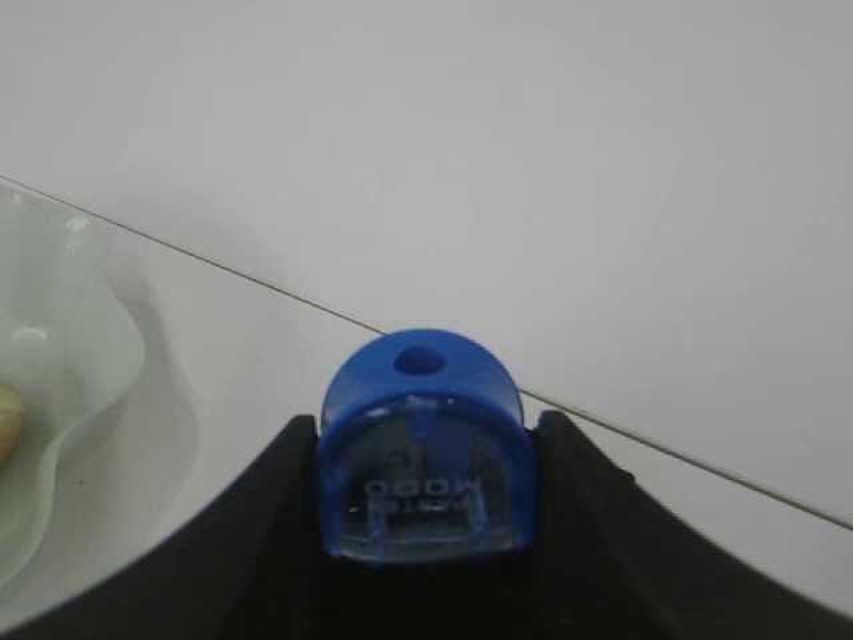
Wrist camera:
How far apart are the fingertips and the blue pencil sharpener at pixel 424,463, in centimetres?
1.7
